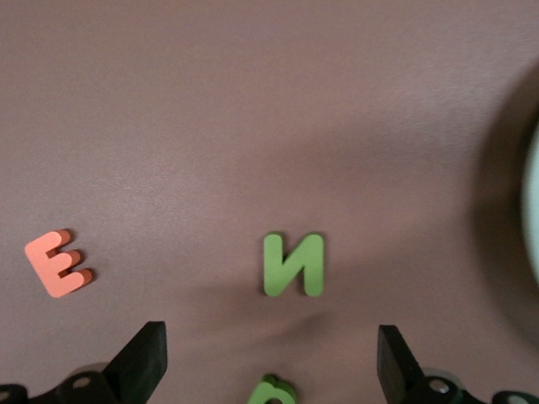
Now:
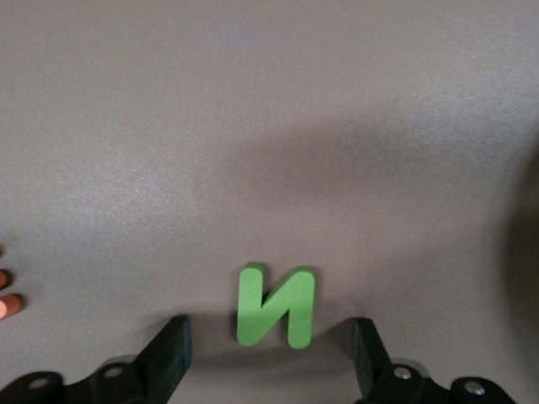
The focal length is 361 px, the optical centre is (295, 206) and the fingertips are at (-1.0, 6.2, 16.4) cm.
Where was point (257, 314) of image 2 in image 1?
[279, 271]
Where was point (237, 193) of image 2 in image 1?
[257, 177]
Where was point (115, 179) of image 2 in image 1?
[160, 172]
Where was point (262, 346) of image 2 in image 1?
[284, 295]
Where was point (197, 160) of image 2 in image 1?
[224, 153]
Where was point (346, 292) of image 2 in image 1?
[349, 250]
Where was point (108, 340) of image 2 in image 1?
[161, 301]
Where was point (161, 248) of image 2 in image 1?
[200, 225]
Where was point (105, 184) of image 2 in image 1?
[153, 177]
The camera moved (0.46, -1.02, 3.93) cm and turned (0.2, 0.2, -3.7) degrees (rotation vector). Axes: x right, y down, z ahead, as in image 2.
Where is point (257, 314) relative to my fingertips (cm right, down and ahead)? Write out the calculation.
Same point in image 1: (279, 271)
Lens distortion: small
Corrected for the turn = (279, 271) rotated by (-0.2, -0.2, 3.7) degrees = (274, 271)
Disparity in y = 271 - 314 = -43 px
Pixels from centre = 271 - 206 = 65 px
Depth = (focal length * move down - pixels from centre * move ahead) / disparity = (361 * (-1.02) - 65 * 3.93) / (-43) = (-368.22 - 255.45) / (-43) = -623.67 / (-43) = 14.5 cm
Right of the camera = (x - centre x) * depth / focal length = (257 - 295) * 14.5 / 361 = -1.5 cm
Down from the camera = (y - centre y) * depth / focal length = (314 - 206) * 14.5 / 361 = 4.3 cm
From the fingertips = (right, down, depth) - fingertips = (-1.5, 4.3, 14.5) - (-1.0, 6.2, 16.4) = (-0.5, -1.9, -1.9) cm
Between the fingers? no
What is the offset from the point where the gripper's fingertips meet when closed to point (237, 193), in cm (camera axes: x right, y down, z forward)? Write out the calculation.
Same point in image 1: (257, 177)
Lens distortion: small
Corrected for the turn = (257, 177) rotated by (-0.2, -0.2, 3.7) degrees = (258, 176)
Disparity in x = 258 - 237 = 21 px
Pixels from centre = 258 - 295 = -37 px
Depth = (focal length * move right - pixels from centre * move ahead) / disparity = (361 * 0.46 - (-37) * 3.93) / 21 = (166.06 - (-145.41)) / 21 = 311.47 / 21 = 14.8 cm
Right of the camera = (x - centre x) * depth / focal length = (237 - 295) * 14.8 / 361 = -2.4 cm
Down from the camera = (y - centre y) * depth / focal length = (193 - 206) * 14.8 / 361 = -0.5 cm
From the fingertips = (right, down, depth) - fingertips = (-2.4, -0.5, 14.8) - (-1.0, 6.2, 16.4) = (-1.4, -6.7, -1.6) cm
Between the fingers? no
